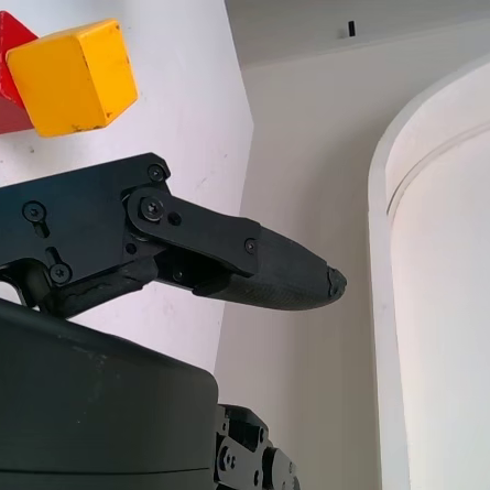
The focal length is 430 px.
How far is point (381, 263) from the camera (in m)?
0.63
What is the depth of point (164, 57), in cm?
55.9
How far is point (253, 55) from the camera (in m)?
1.27
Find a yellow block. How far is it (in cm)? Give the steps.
Location: (73, 76)
Opposite edges: (21, 95), (130, 66)
Span in pixels = √((130 − 21)² + (95 − 66)²) = 113 px
Physical span ≈ 6.4 cm
Depth = focal length × physical span ÷ span in pixels = 430 × 6.4 ÷ 113 = 24.4 cm
